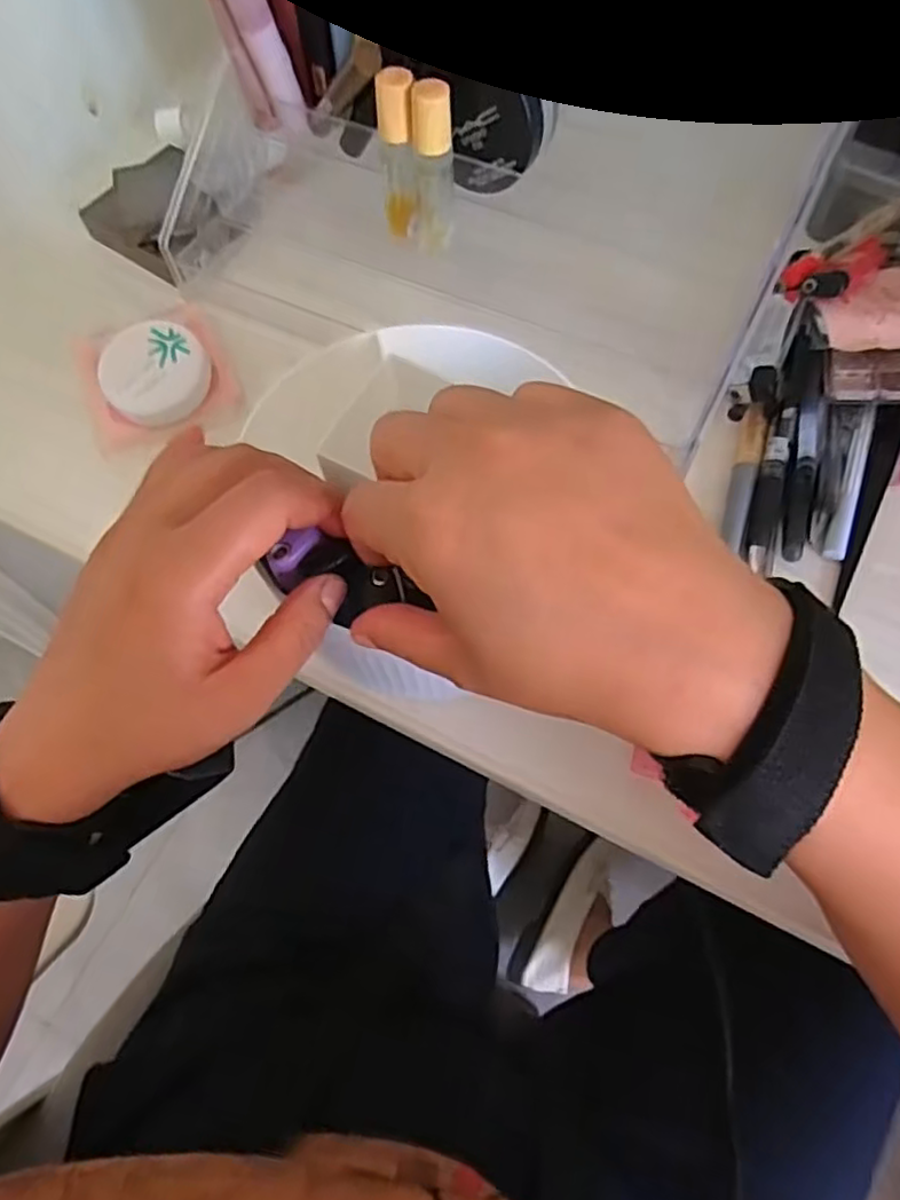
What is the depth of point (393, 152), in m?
0.366
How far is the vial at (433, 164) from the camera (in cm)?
37.3
